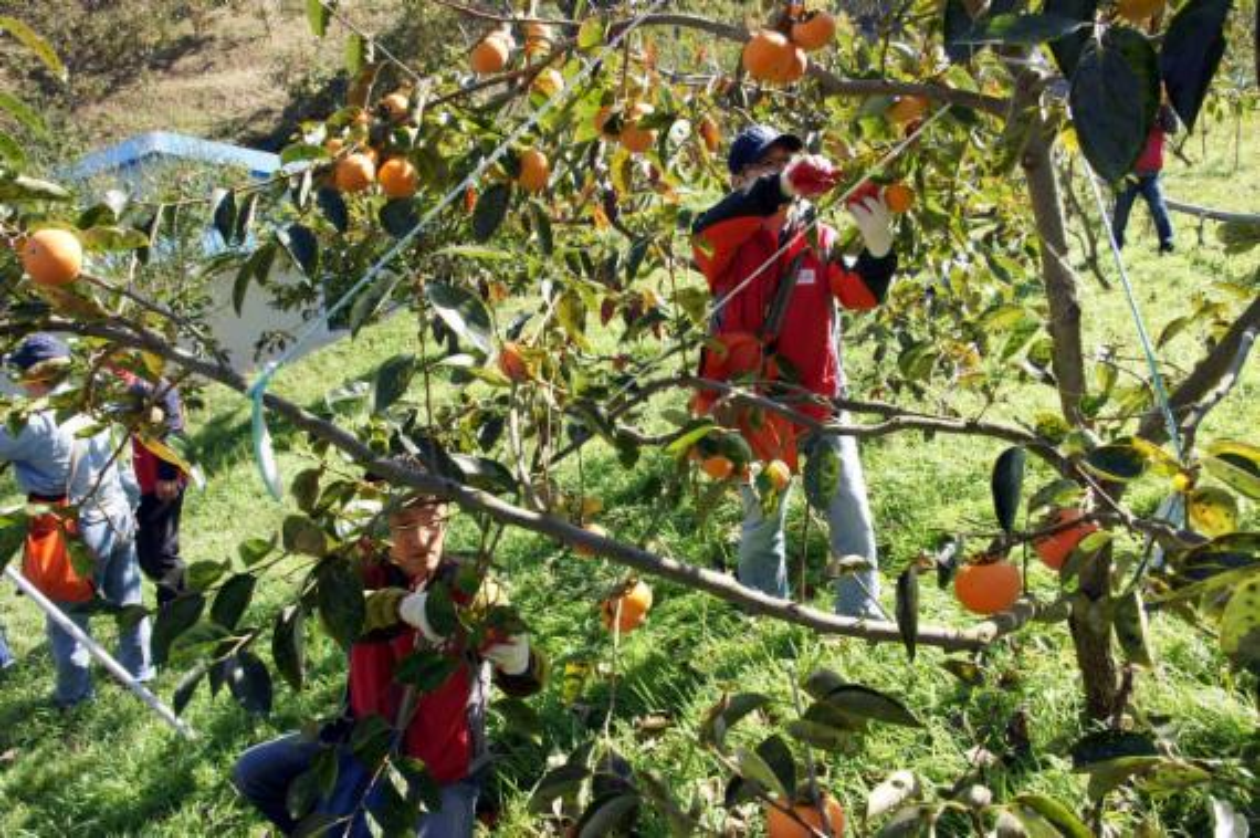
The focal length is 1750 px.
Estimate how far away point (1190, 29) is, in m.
2.976
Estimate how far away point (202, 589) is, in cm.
389.8
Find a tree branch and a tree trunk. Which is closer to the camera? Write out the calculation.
Tree branch: at (549, 522), depth ≈ 386.3 cm
Tree trunk: at (1057, 273), depth ≈ 441.3 cm
Compare the depths: 386.3 < 441.3
Closer to the camera: tree branch
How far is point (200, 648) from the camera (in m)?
3.878
